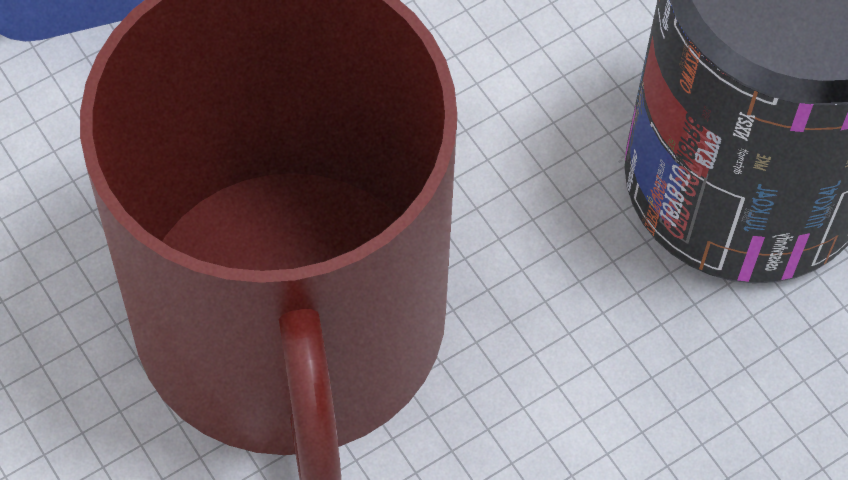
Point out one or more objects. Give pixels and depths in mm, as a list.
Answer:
- mug (277, 187): 598 mm

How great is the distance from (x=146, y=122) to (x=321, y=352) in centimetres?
9.7

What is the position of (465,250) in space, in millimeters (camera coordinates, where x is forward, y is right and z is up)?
(594, 12, -3)

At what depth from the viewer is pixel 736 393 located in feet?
1.89

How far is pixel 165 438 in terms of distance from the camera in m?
0.57

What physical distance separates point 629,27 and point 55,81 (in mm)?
179

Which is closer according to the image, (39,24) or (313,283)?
(313,283)

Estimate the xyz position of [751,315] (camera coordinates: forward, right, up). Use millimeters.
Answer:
(586, 95, -22)

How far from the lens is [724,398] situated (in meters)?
0.57

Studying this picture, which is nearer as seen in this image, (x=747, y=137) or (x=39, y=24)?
(x=747, y=137)

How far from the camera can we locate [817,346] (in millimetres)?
582

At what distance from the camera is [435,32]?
628mm

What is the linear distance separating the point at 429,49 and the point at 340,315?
6.9 cm

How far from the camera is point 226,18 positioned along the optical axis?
1.711 ft

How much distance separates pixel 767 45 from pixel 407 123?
10.1cm

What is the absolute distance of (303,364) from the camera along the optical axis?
47.2 cm

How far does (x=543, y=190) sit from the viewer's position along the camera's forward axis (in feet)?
1.98

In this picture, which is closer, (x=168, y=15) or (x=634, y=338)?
(x=168, y=15)
